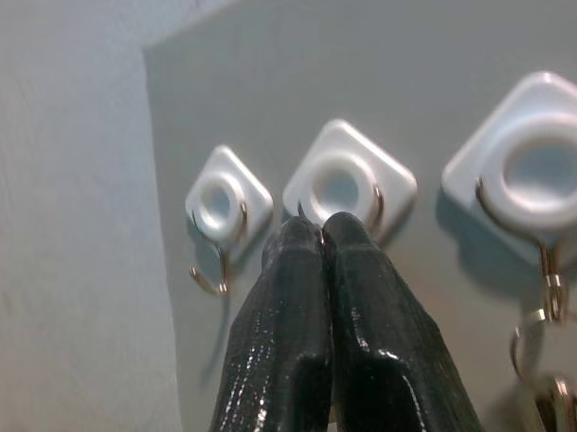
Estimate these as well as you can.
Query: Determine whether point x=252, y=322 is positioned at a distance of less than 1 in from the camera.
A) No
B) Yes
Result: A
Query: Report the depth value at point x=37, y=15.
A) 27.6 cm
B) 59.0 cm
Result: A
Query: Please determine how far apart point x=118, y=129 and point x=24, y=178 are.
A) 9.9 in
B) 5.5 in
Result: B
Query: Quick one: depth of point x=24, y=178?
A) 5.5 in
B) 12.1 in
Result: B
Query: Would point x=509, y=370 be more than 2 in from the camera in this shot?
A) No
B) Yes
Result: B
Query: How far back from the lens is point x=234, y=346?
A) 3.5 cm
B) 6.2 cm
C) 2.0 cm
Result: B
